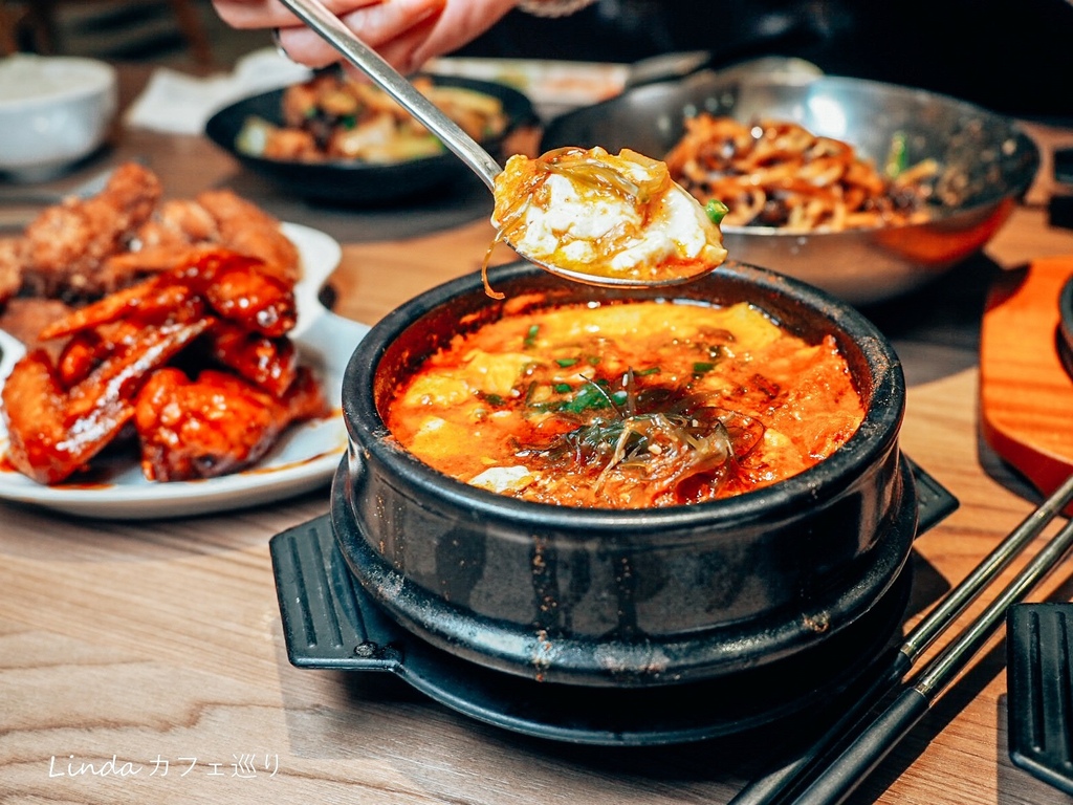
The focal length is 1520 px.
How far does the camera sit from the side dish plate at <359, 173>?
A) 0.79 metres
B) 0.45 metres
A
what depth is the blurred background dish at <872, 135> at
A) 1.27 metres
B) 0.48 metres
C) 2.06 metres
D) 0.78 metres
D
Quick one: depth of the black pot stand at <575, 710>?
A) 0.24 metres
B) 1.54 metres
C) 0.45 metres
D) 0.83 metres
C
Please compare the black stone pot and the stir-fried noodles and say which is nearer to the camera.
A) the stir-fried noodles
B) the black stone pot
B
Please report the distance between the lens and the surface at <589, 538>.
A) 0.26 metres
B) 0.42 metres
B
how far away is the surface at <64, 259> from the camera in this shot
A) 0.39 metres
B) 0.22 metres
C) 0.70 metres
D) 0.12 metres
C
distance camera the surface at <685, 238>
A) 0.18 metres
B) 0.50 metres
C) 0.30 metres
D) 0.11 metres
B
